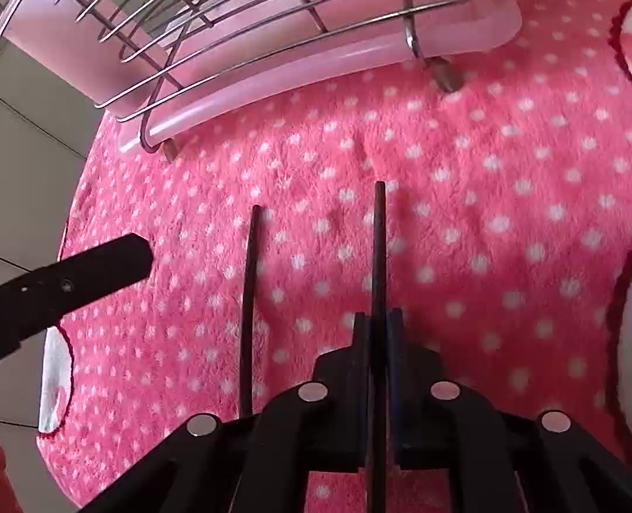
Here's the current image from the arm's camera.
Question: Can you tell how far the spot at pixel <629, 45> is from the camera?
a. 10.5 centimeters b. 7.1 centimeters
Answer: a

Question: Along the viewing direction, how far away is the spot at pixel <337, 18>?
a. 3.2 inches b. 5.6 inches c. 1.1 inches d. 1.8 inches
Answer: b

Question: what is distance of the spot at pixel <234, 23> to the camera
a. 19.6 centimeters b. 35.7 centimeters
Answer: a

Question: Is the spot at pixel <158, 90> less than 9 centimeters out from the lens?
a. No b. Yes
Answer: a

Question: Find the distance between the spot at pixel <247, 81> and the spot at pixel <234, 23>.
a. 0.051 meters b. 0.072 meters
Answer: b

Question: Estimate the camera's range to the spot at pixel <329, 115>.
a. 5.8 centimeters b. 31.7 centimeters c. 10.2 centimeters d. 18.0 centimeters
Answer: d

